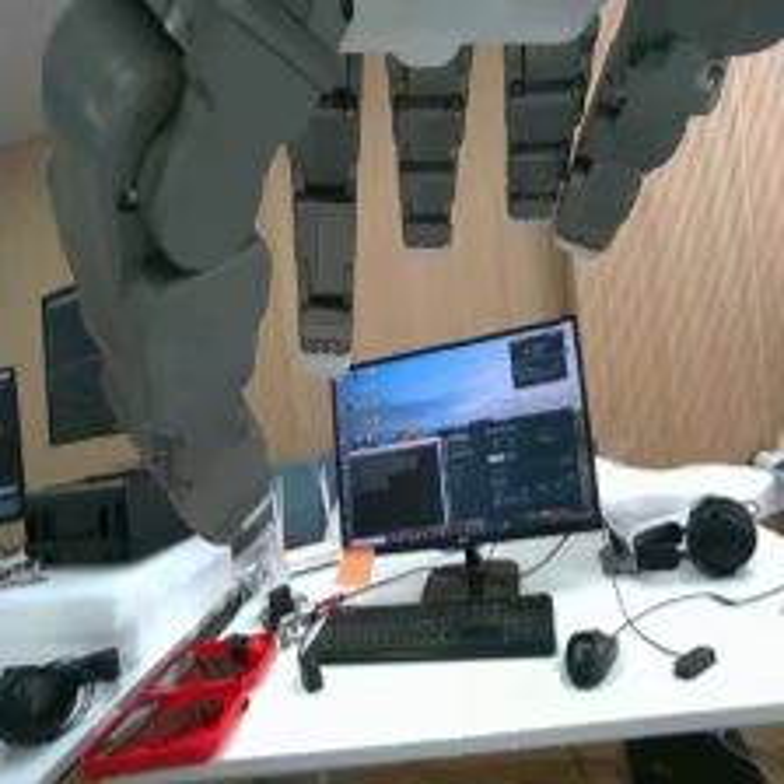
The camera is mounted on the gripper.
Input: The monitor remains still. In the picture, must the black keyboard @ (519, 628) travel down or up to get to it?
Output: up
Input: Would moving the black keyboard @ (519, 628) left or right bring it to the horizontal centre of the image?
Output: left
